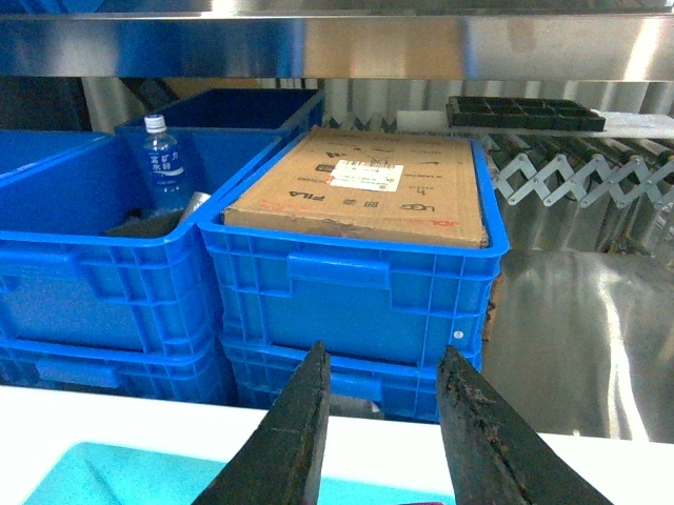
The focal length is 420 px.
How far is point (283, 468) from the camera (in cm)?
6.4
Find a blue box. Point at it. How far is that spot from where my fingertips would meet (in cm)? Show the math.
Where the fingertips would meet: pixel (379, 358), depth ≈ 10.1 cm
Blue box: pixel (392, 302), depth ≈ 43.5 cm
Forward = object depth - fingertip depth = 43.5 - 10.1 = 33.4 cm
Right of the fingertips ≈ 4.2 cm
Down from the fingertips ≈ 1.8 cm
Distance = sqrt(forward^2 + right^2 + down^2) = sqrt(33.4^2 + 4.2^2 + 1.8^2) = 33.7 cm
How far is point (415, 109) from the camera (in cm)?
178.3
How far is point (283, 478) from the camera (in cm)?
6.2
